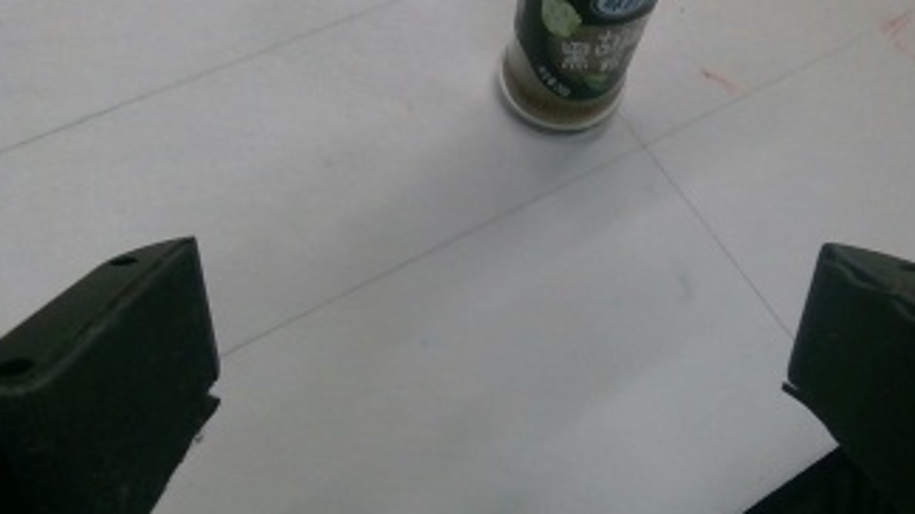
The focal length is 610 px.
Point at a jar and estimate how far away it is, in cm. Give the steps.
Location: (580, 55)
Edge pixels: (516, 34), (628, 64)
Size in the image = √((628 - 516)² + (64 - 34)²) = 116 px
Actual size ≈ 3.3 cm
Depth = focal length · actual size / size in the image = 610 · 3.3 / 116 = 17.4 cm
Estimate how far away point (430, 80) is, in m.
0.202
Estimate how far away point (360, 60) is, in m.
0.202
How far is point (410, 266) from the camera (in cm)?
17.7
